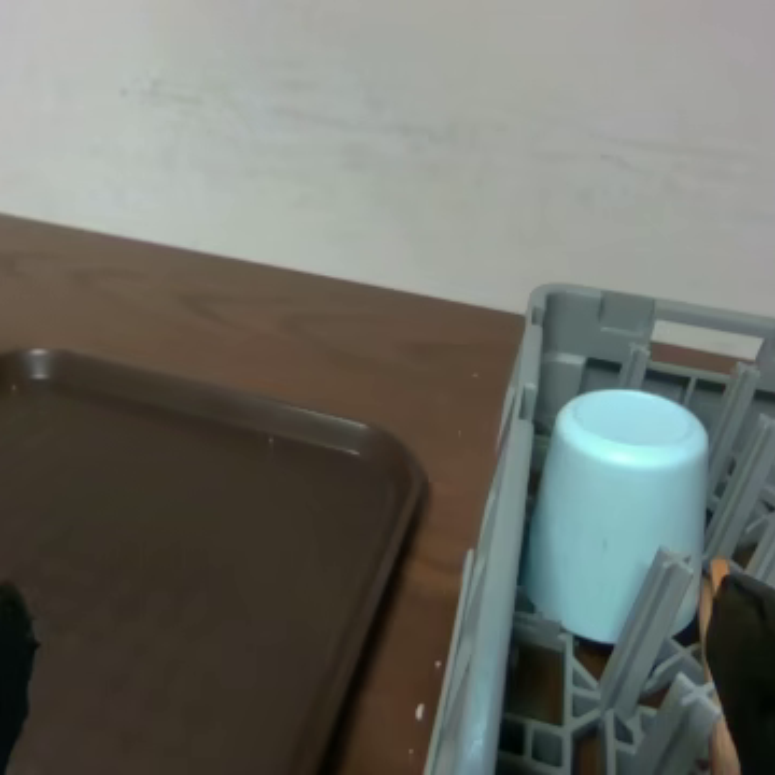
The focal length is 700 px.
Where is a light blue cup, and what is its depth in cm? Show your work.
Pixel: (614, 506)
Edge pixels: (589, 640), (650, 394)
Size in pixels = sqrt((650 - 589)**2 + (640 - 394)**2) = 253 px
True size ~ 10.3 cm
Depth = focal length * true size / size in pixels = 700 * 10.3 / 253 = 28.5 cm
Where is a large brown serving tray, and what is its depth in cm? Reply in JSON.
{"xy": [102, 537], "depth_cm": 33.9}
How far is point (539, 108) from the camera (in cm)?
52.7
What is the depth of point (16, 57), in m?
0.650
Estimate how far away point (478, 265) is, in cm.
59.8
